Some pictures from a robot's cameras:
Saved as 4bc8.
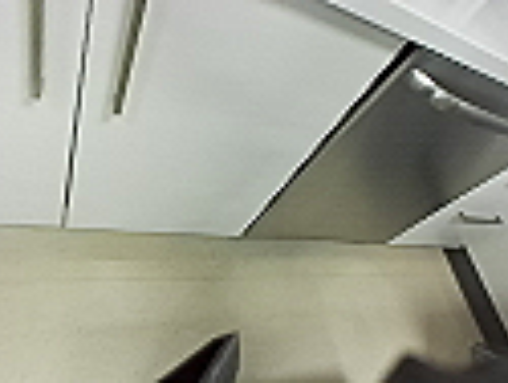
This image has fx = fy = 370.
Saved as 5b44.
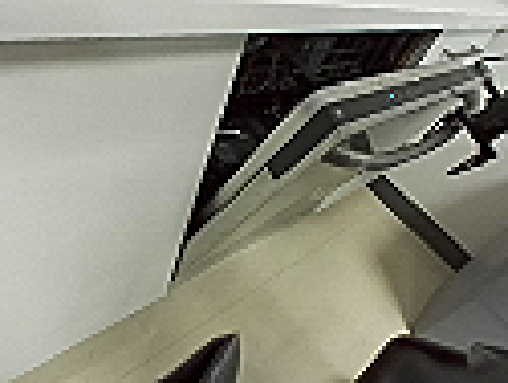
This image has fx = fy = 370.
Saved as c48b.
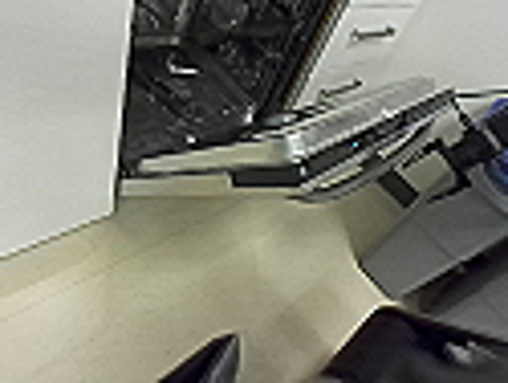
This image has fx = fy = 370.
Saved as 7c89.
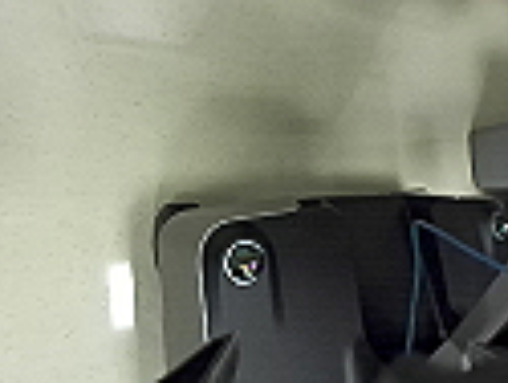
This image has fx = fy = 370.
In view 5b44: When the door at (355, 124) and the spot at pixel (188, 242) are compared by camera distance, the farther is the spot at pixel (188, 242).
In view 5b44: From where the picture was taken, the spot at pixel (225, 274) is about 3.9 ft away.
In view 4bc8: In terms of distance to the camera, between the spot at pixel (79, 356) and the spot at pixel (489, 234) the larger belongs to the spot at pixel (489, 234).
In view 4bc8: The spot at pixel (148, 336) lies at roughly 3.2 ft from the camera.
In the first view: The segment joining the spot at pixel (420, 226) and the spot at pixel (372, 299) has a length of 1.1 ft.
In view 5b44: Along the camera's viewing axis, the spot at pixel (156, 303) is 3.5 ft out.
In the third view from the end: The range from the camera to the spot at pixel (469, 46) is 3.6 ft.
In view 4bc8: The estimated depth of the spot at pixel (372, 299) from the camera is 4.5 ft.
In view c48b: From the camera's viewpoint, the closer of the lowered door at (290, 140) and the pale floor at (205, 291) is the lowered door.
